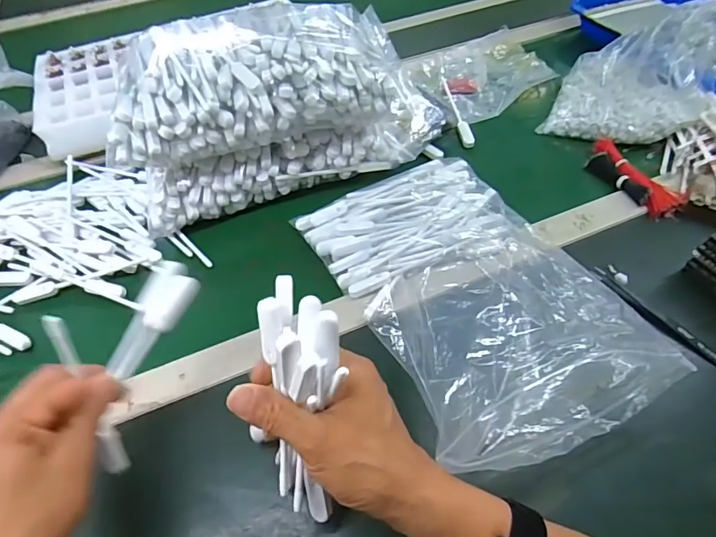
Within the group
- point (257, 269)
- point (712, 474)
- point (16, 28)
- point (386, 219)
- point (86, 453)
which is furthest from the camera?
point (16, 28)

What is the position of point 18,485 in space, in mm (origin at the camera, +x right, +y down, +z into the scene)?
(-187, 119, 256)

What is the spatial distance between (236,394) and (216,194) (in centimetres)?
28.7

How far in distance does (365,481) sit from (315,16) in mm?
465

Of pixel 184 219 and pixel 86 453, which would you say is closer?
pixel 86 453

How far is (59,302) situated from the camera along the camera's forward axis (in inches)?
19.27

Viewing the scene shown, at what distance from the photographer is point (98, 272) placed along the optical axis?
0.499m

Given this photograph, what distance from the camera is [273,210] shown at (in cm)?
56.8

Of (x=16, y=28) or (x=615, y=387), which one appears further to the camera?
(x=16, y=28)

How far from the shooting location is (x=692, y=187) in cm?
51.9

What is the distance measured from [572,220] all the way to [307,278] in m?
0.318

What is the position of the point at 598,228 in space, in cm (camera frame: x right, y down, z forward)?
(26.2, -4.3, 50.9)

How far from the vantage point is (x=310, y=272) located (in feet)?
1.925

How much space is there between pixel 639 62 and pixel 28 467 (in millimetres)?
685

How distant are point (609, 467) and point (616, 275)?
18.7 centimetres

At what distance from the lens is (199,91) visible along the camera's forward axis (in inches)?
17.73

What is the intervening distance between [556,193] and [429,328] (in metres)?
0.335

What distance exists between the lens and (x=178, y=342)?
0.544m

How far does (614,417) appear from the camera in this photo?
369 millimetres

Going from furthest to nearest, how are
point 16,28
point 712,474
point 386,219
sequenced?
point 16,28 > point 386,219 > point 712,474

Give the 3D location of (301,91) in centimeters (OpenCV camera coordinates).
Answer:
(-5.8, -18.3, 48.0)

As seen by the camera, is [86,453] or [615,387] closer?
[86,453]

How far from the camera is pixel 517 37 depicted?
0.765m
